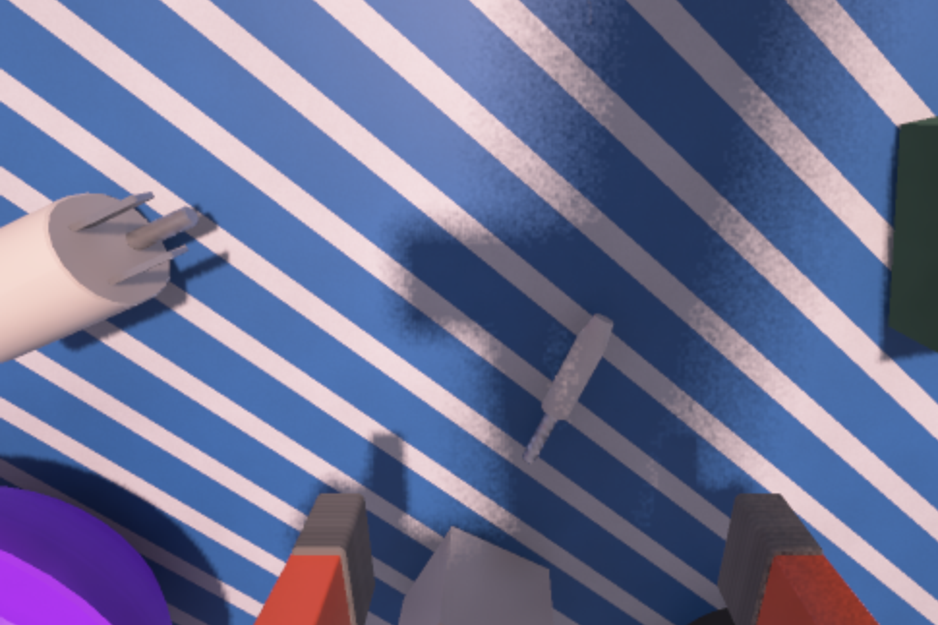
The gripper, to aim squarely at the block at pixel x=474, y=622, must move in the image down.
In the tool frame, the spot at x=714, y=370 is offset from the fingertips by 5 cm to the right, 2 cm up and 4 cm forward.
The fingertips will meet the bowl at pixel x=97, y=583 after a gripper-frame move of 11 cm to the left, 3 cm down and 1 cm forward.
For the charger at pixel x=80, y=266 versus the plug at pixel x=571, y=380, the item nearer the tool tip is the plug.
In this image, the depth of the block at pixel x=474, y=622 is roughly 14 cm.
For the fingers to line up with the spot at x=231, y=347, the hand should shift 9 cm to the left.
Aiming the end effector at the spot at x=608, y=248 requires, in the camera image, a move up.
Relative to the end effector, the block at pixel x=474, y=622 falls on the left.
